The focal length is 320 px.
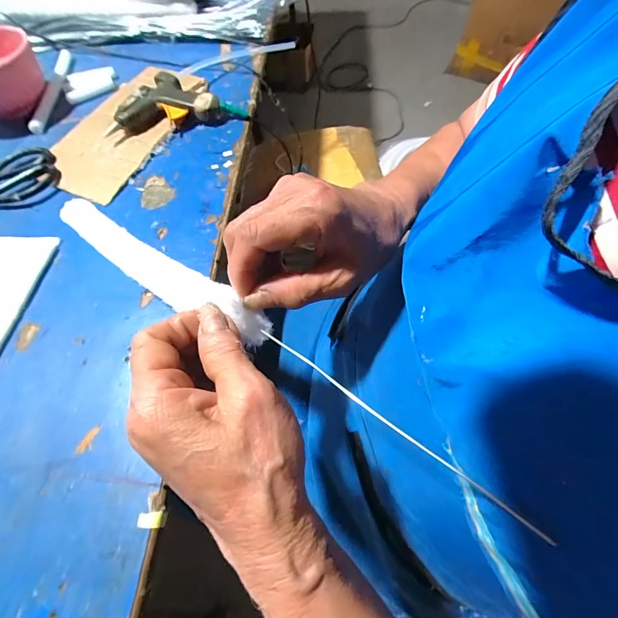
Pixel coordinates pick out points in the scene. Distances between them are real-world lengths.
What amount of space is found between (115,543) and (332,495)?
166mm

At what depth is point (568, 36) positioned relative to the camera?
168mm

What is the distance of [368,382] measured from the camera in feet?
0.75

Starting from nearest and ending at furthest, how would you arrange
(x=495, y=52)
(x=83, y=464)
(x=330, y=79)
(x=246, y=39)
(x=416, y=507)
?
(x=416, y=507) < (x=83, y=464) < (x=246, y=39) < (x=495, y=52) < (x=330, y=79)

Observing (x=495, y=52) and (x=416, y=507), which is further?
(x=495, y=52)

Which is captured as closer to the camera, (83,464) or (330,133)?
(83,464)

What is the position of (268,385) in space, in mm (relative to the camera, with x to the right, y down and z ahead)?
(-17, 32, 136)

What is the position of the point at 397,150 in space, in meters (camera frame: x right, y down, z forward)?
(0.362, -0.650, 1.316)

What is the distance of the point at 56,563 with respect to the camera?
228 millimetres

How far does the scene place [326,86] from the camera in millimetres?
1680

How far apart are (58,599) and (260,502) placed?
22.3 cm

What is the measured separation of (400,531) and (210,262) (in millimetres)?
294

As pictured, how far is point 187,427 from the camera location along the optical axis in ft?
0.40

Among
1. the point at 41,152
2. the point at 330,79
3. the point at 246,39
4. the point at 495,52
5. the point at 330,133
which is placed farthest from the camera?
the point at 330,79

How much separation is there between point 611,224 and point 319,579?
181mm

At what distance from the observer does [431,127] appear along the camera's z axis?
1.48 m

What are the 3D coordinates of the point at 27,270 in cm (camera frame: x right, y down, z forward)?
(-31.6, -4.3, 36.0)

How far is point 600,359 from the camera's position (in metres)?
0.11

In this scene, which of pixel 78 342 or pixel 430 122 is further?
pixel 430 122

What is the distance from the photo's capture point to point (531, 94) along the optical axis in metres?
0.17

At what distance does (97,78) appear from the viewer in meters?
0.52

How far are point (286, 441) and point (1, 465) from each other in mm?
287

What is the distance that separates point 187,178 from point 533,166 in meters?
0.39
